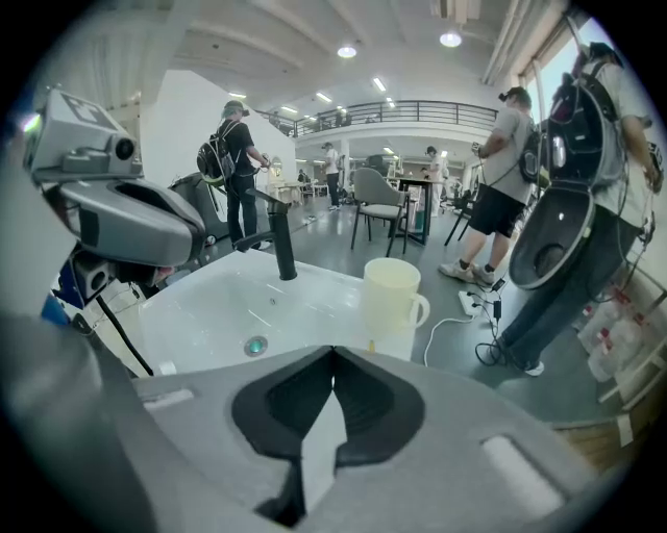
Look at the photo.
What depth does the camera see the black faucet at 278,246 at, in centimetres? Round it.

33 centimetres.

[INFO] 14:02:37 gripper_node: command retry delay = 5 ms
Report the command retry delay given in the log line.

The command retry delay is 5 ms.

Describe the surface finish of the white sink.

Smooth and glossy

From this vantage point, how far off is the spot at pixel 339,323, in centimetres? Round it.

28 centimetres.

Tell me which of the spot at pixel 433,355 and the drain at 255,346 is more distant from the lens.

The spot at pixel 433,355.

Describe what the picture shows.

A gripper faces a white sink with a black faucet and a pale mug, while several people, some wearing backpacks, stand in a large bright room with a railed upper level.

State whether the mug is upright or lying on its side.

Upright

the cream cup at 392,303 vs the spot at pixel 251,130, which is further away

The spot at pixel 251,130.

